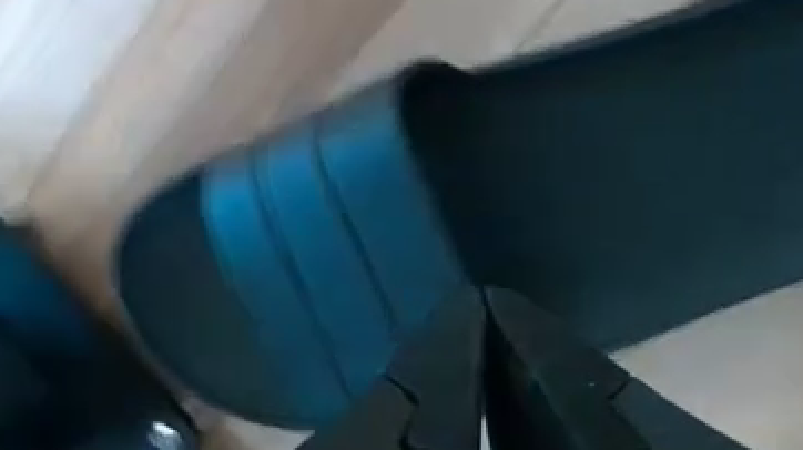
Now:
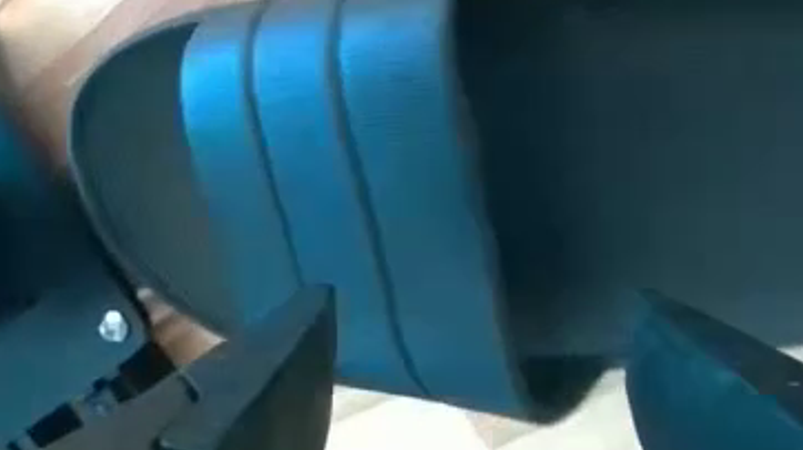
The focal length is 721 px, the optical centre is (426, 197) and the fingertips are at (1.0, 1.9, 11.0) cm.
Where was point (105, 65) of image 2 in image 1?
[134, 220]
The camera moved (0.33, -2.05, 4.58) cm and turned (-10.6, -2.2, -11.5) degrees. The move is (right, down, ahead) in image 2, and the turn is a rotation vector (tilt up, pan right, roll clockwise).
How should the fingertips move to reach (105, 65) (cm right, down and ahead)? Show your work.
Match in image 1: (134, 220)
Lens distortion: small
Without the rotation = (134, 220) rotated by (10.6, 2.2, 11.5) degrees = (175, 31)
Parallax in x = 175 - 105 = 70 px
Pixels from centre = 175 - 426 = -251 px
Depth = (focal length × move right - pixels from centre × move ahead) / parallax = (721 × 0.33 - (-251) × 4.58) / 70 = (237.93 - (-1149.58)) / 70 = 1387.51 / 70 = 19.8 cm
Right of the camera = (x - centre x) × depth / focal length = (105 - 426) × 19.8 / 721 = -8.8 cm
Down from the camera = (y - centre y) × depth / focal length = (65 - 197) × 19.8 / 721 = -3.6 cm
Offset = (right, down, depth) - fingertips = (-8.8, -3.6, 19.8) - (1.0, 1.9, 11.0) = (-9.8, -5.5, 8.8) cm
Between the fingers? no
